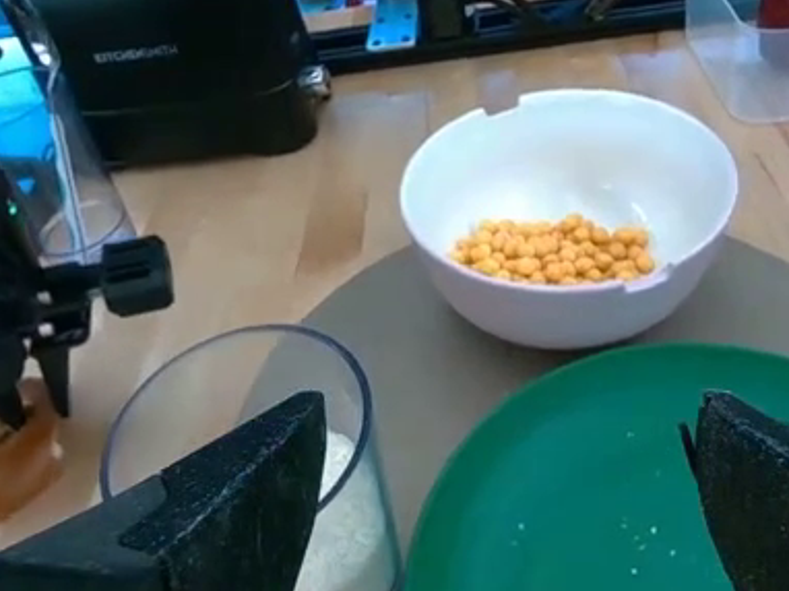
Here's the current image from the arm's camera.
Q1. how much to nudge the hand left or right for the bowl located at x=602, y=156
Give it in cm.
A1. Estimate: 9.4 cm to the right.

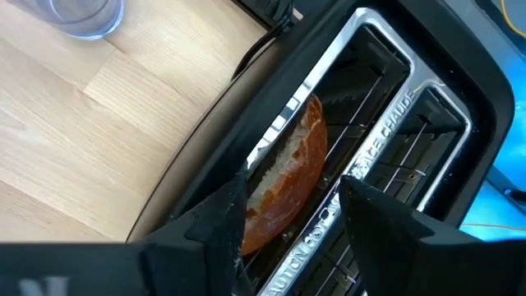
Q2. how much to nudge the hand left or right for the brown bagel located at x=271, y=213
Give it in cm.
A2. Estimate: 0.7 cm to the left.

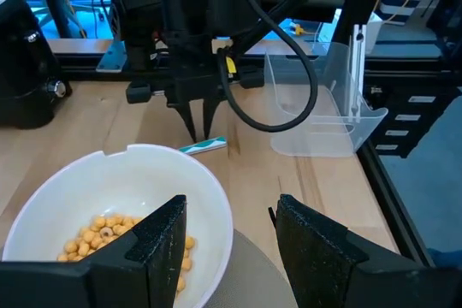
Q3. how much to nudge the hand left or right for the bowl located at x=123, y=183
Give it in cm.
A3. Estimate: 9.7 cm to the left.

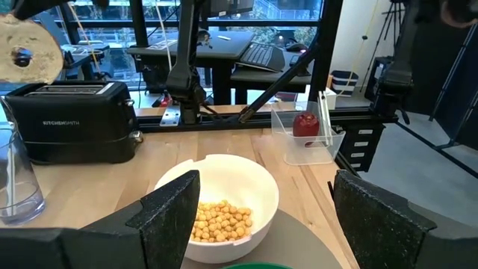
Q4. how much to nudge the hand left or right for the bagel located at x=25, y=36
Give it in cm.
A4. Estimate: 32.5 cm to the left.

